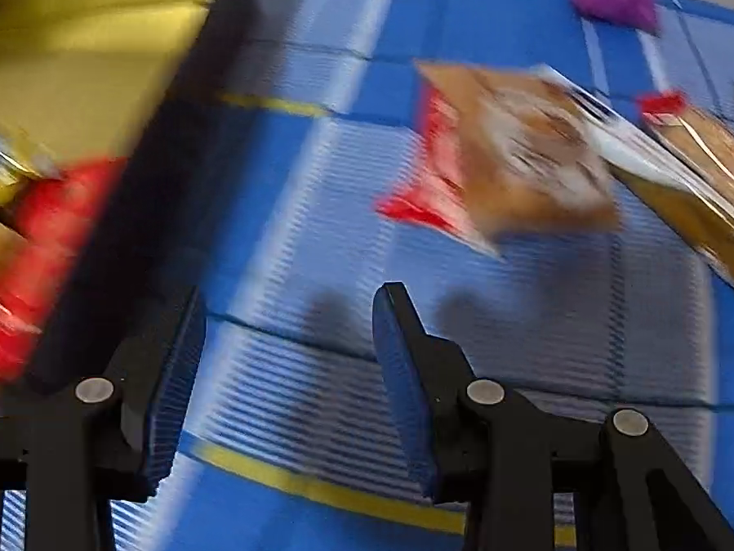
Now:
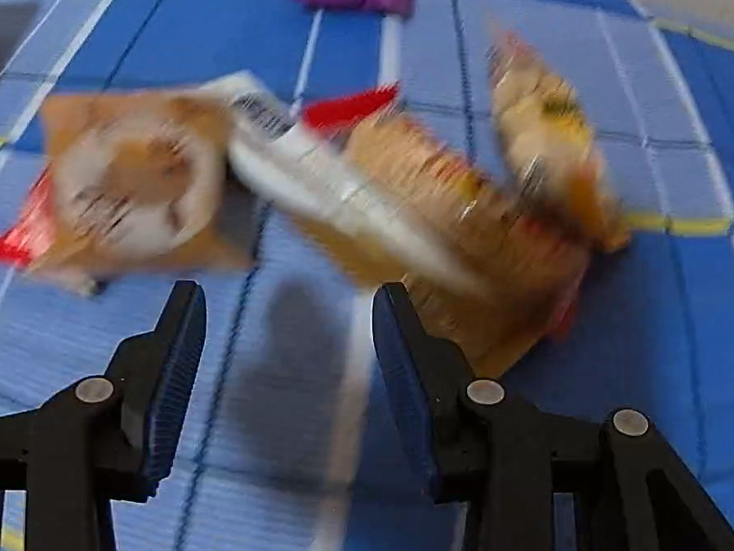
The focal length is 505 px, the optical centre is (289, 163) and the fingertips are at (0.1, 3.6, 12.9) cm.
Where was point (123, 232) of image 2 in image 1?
[568, 188]
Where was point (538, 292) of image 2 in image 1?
out of view
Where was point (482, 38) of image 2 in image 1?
[715, 56]
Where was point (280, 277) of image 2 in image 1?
[638, 236]
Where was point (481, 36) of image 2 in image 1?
[712, 55]
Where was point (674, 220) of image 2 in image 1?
out of view
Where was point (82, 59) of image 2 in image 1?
[389, 39]
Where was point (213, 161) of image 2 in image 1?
[588, 136]
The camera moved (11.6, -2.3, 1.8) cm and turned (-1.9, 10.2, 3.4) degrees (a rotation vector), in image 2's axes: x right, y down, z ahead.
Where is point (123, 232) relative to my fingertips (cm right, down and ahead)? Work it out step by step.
Same point in image 1: (568, 188)
Lens distortion: too large to triangulate
Estimated depth ≈ 15.2 cm
Right of the camera ≈ -5.2 cm
Down from the camera ≈ 2.2 cm
Offset = (right, down, depth) - fingertips = (-5.2, 2.2, 15.2) - (0.1, 3.6, 12.9) = (-5.3, -1.4, 2.3) cm
Is that point where the fingertips would close? no
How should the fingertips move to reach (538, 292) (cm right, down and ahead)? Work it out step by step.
Same point in image 1: out of view, so can't triangulate
Estimated depth ≈ 14.6 cm
Right of the camera ≈ 8.1 cm
Down from the camera ≈ 4.2 cm
Offset = (right, down, depth) - fingertips = (8.1, 4.2, 14.6) - (0.1, 3.6, 12.9) = (8.0, 0.6, 1.7) cm
Is that point where the fingertips would close? no
